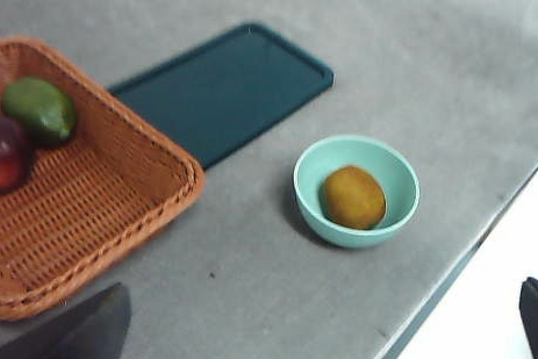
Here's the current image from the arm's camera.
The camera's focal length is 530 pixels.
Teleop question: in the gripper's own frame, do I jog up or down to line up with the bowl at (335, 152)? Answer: Down.
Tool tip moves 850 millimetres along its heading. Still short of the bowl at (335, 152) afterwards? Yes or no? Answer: No.
